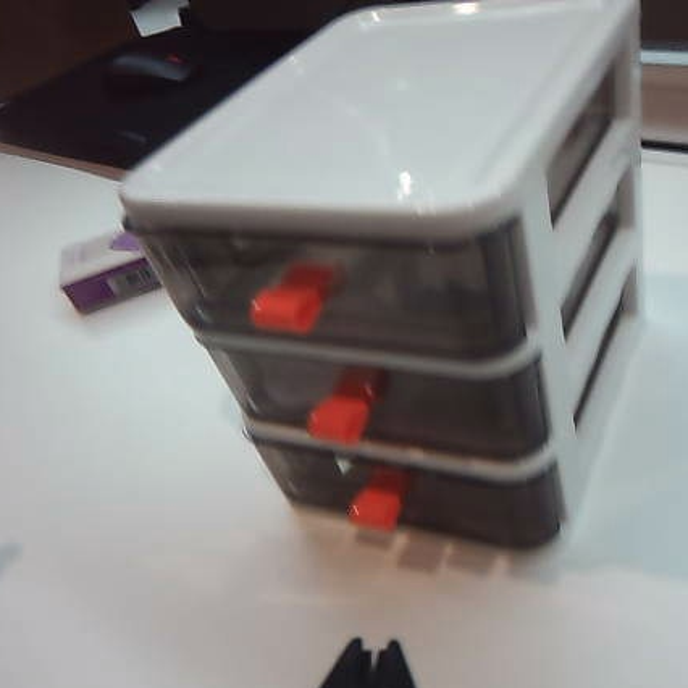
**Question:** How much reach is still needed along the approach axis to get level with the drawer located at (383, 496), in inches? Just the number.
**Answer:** 6.1

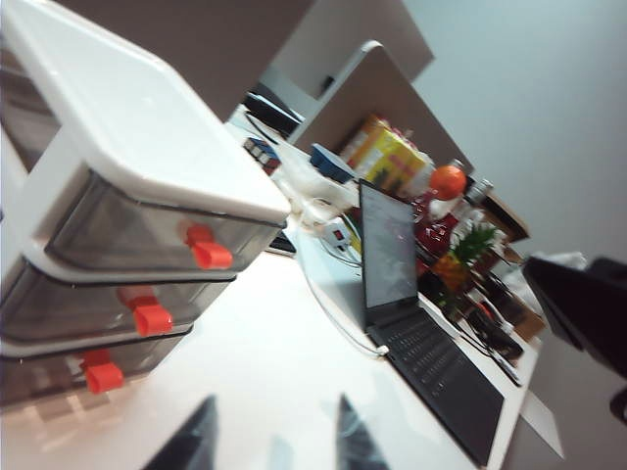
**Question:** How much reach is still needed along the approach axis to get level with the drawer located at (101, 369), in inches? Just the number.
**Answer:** 4.5

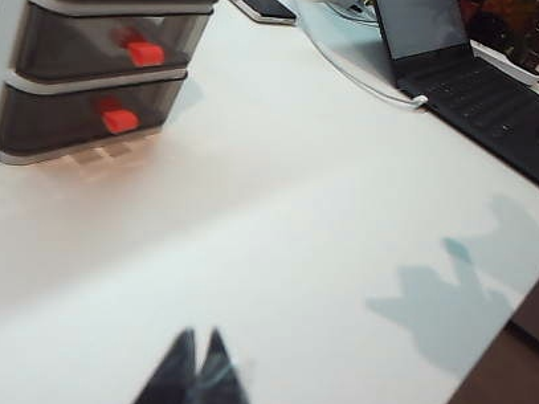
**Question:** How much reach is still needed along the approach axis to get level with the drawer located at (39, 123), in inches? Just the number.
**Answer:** 8.9

